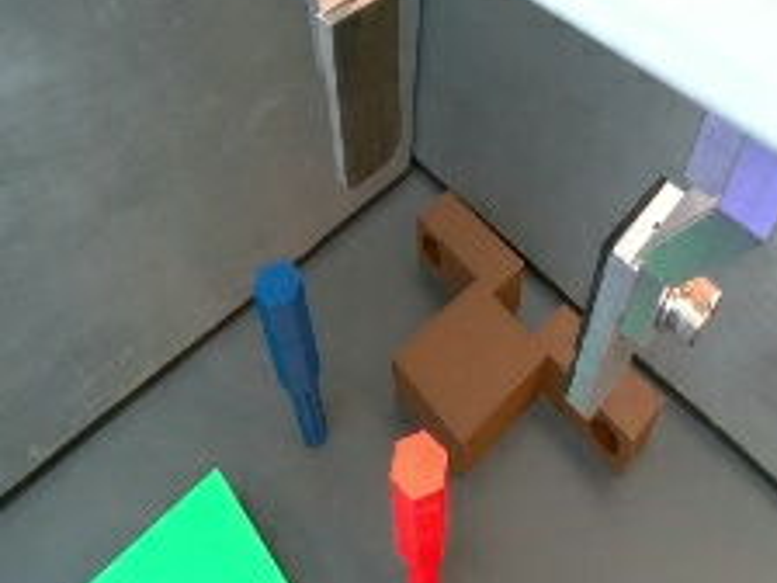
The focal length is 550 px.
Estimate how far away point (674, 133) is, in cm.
33.4
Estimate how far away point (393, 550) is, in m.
0.294
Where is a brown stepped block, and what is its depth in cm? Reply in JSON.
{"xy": [473, 369], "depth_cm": 31.1}
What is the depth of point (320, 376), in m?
0.346
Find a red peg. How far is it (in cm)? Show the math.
Pixel: (421, 487)
Opposite edges: (397, 519), (445, 515)
Apparent size = sqrt((445 - 397)**2 + (519 - 515)**2) = 48 px
True size ~ 1.9 cm
Distance from the camera = focal length * true size / apparent size = 550 * 1.9 / 48 = 21.8 cm
